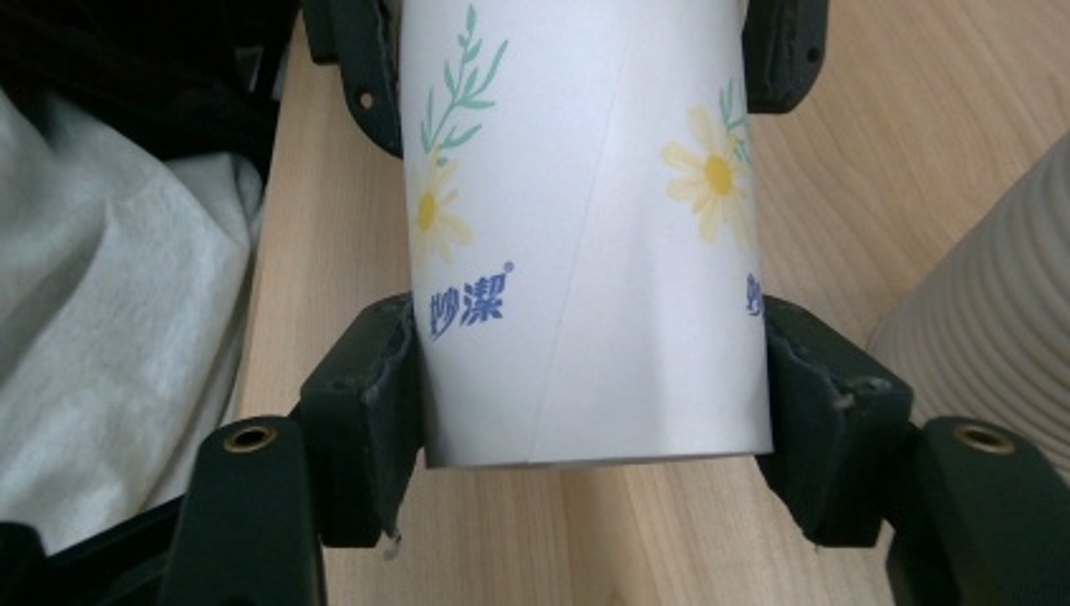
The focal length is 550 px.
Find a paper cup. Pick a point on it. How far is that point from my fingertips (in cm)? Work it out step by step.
Where the fingertips would meet: at (577, 334), depth ≈ 11.2 cm
Paper cup: at (581, 190), depth ≈ 7.2 cm
Forward = object depth - fingertip depth = 7.2 - 11.2 = -4.0 cm
Right of the fingertips ≈ -0.3 cm
Down from the fingertips ≈ -2.1 cm
Straight-line distance = √(forward² + right² + down²) = √((-4.0)² + (-0.3)² + (-2.1)²) = 4.5 cm
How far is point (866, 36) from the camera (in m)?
0.26
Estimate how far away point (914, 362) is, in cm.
15.8
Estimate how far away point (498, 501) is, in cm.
17.8
